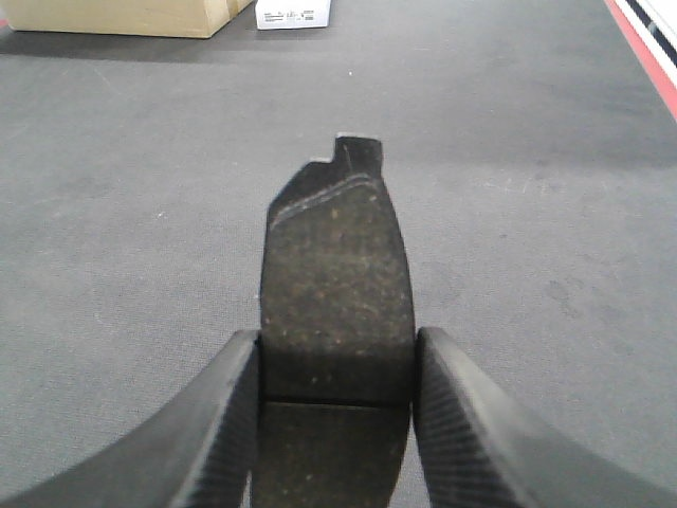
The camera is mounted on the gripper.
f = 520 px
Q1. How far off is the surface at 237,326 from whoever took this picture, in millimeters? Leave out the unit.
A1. 421

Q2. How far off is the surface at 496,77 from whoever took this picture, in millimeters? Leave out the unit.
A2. 760

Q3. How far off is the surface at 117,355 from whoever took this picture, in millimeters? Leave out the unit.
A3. 405

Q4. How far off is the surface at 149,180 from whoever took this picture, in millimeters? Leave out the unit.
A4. 597

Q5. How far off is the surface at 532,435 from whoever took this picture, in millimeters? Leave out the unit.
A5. 76

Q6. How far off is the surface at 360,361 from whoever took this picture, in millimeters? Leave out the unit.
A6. 116

